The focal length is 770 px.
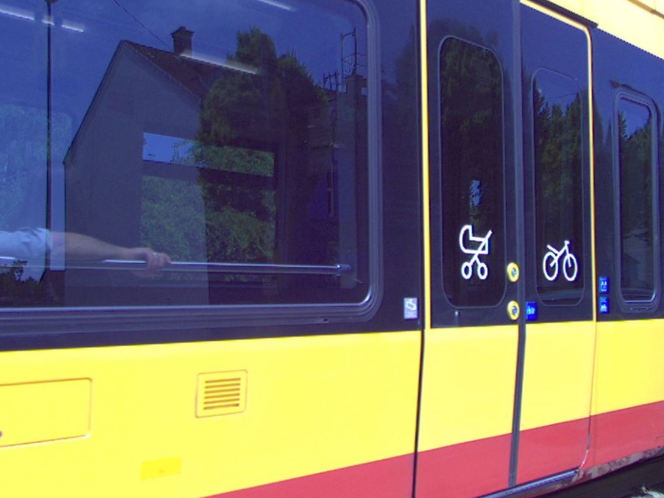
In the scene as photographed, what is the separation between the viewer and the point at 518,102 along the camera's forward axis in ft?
12.7

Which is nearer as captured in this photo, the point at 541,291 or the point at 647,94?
the point at 541,291

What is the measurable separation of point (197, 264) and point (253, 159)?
129 cm

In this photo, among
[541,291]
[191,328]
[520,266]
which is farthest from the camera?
[541,291]

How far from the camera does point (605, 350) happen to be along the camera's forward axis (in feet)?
14.6

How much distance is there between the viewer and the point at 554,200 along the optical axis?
4329mm

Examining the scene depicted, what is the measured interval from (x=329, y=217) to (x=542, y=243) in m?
1.89

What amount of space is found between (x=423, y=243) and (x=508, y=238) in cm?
48

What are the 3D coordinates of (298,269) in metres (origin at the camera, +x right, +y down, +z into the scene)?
(-0.13, 0.07, 2.90)

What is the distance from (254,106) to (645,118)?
8.62ft

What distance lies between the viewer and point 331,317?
286cm

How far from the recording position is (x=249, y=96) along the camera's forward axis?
3674 mm

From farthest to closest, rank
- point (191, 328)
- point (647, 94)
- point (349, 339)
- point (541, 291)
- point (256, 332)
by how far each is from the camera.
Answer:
point (647, 94), point (541, 291), point (349, 339), point (256, 332), point (191, 328)

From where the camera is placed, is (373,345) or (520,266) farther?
(520,266)

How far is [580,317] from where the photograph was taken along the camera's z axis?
4.20m

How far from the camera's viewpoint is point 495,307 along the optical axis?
11.5 ft

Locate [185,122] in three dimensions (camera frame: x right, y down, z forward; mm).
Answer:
(-865, -711, 4445)

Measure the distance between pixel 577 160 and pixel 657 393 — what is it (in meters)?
1.64

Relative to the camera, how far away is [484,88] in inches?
143

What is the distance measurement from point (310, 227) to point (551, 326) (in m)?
1.60

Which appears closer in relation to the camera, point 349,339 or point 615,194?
point 349,339

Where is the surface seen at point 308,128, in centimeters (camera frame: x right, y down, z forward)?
(-10, -45, 298)

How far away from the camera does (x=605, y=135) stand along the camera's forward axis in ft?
17.4
